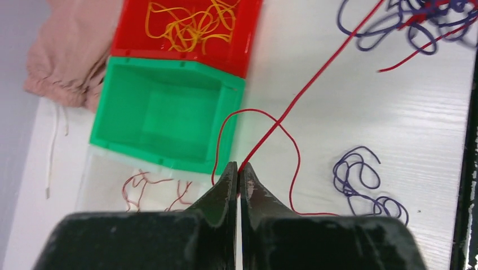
I'm about to grab the green bin seen at <164, 112>. How wide is it? (in mm) No need to be exact. Number only. Answer: 118
Give the 3D distance separating the green bin seen at <164, 112> and the red bin seen at <186, 53>. (in mm) No need to be exact. Number only. Answer: 129
how far away is the green bin seen at <164, 112> from the camera in this shot
(in mm) No need to be exact. Number only. Answer: 372
How far does the camera sit from the red bin seen at <186, 53>? (in mm) No need to be exact. Number only. Answer: 272
